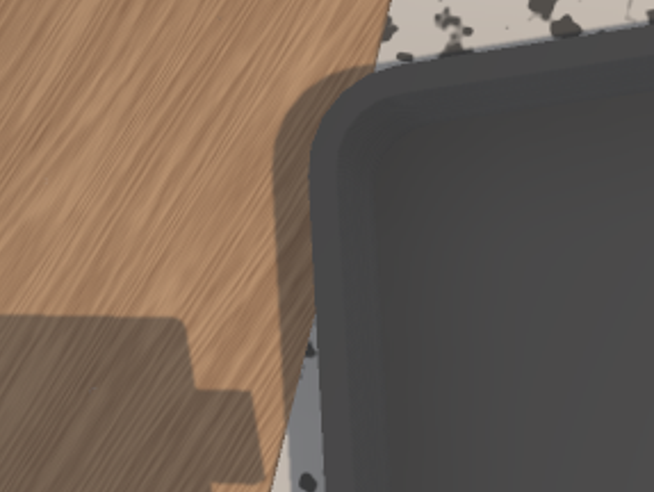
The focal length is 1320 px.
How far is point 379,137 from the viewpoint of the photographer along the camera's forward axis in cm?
36.5

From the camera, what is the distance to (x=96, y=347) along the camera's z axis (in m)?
0.405

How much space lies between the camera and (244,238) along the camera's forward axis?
39.3 cm

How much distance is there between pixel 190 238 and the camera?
400 mm

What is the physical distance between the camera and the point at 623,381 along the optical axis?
34.0 centimetres

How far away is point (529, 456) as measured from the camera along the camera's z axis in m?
0.345

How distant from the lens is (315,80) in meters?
0.394

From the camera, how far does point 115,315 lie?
405 millimetres

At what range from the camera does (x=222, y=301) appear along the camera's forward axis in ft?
1.288
